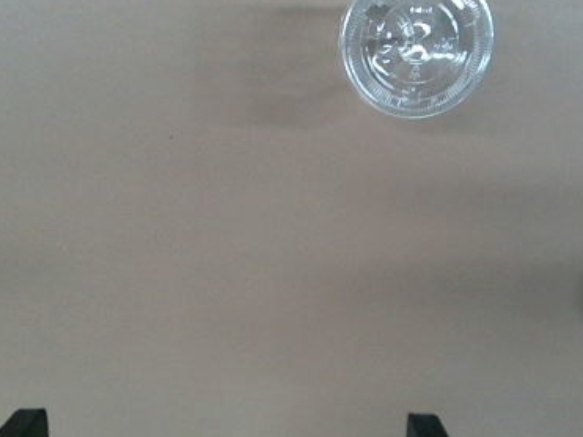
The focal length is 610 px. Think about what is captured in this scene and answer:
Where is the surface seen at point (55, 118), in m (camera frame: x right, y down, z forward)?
(-0.210, -0.089, 0.532)

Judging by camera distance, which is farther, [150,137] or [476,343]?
[476,343]

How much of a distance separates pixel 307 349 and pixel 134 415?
0.191m

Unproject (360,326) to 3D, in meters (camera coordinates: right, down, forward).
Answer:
(0.068, 0.106, 0.605)

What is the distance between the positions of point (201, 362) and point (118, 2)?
1.138ft

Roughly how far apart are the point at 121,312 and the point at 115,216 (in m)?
0.097

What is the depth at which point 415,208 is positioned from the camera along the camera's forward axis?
0.572 m

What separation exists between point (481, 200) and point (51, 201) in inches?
15.74

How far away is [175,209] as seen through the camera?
0.561 metres

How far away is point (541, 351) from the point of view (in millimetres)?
621

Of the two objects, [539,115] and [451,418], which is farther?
[451,418]

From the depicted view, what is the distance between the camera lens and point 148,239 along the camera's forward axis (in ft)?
1.864

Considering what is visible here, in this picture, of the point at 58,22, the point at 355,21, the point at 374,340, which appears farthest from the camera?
the point at 374,340

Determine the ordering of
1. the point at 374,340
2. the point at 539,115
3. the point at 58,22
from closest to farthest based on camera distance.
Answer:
the point at 58,22 < the point at 539,115 < the point at 374,340

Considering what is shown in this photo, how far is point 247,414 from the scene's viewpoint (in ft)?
2.057

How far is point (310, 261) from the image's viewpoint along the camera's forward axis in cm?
58.2

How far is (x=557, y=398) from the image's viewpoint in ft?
2.093

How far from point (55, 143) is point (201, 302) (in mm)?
201

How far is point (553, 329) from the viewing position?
615mm

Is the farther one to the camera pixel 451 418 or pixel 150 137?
pixel 451 418

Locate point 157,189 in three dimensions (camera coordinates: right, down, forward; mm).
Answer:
(-123, -27, 555)

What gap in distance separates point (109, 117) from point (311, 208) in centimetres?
20.1

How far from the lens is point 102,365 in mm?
604
